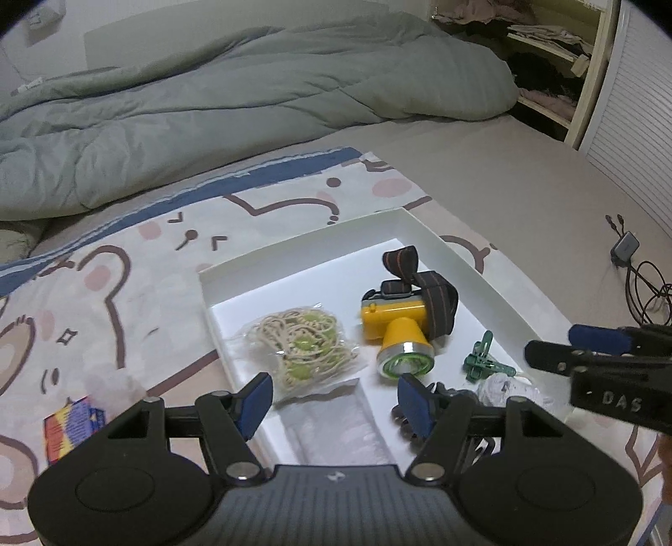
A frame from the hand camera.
- Find a white wad. Give the pixel, then the depth in meters.
- (x=109, y=387), 0.220 m
- If I'm looking through this camera, how far away is pixel (x=156, y=211)?
- Around 0.417 m
- Work out how far the grey duvet at (x=252, y=109) is from the camera's viewpoint.
- Around 0.551 m
- Along the viewing direction, how far away is the green clothes peg?
- Around 0.284 m
- Is a yellow headlamp visible?
- Yes
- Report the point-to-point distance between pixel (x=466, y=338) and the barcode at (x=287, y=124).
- No barcode visible
